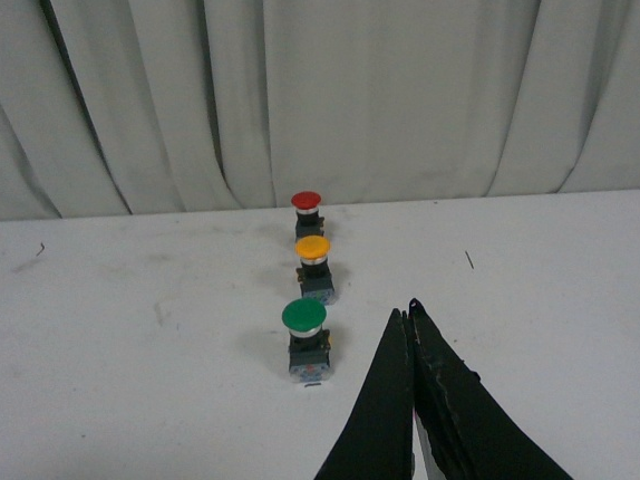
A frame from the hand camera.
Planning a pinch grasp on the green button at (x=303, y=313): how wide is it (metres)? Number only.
0.036
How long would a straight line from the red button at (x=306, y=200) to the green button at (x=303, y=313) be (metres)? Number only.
0.212
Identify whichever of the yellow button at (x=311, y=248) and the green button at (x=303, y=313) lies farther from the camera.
yellow button
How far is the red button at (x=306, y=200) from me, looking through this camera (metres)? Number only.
0.565
